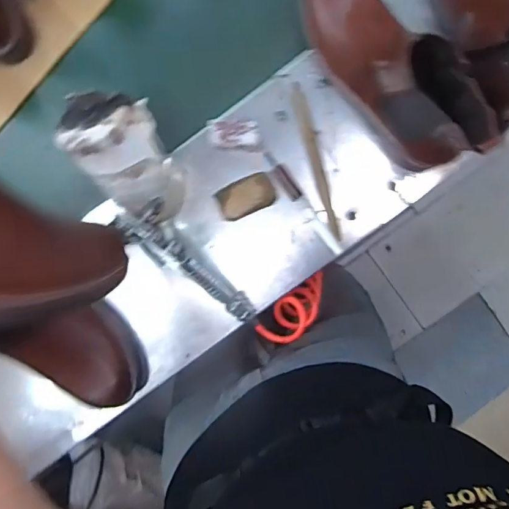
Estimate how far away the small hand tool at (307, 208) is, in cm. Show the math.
Edges: (263, 150), (339, 254)
True span parallel to the image plane ≈ 16.2 cm
Span in pixels = sqrt((339 - 263)^2 + (254 - 150)^2) = 129 px
Focal length ≈ 460 px
Depth = focal length * true span / span in pixels = 460 * 16.2 / 129 = 57.8 cm
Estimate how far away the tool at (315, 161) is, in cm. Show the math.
Edges: (293, 82), (339, 240)
True span parallel to the image plane ≈ 20.5 cm
Span in pixels = sqrt((339 - 293)^2 + (240 - 82)^2) = 165 px
Depth = focal length * true span / span in pixels = 460 * 20.5 / 165 = 57.2 cm
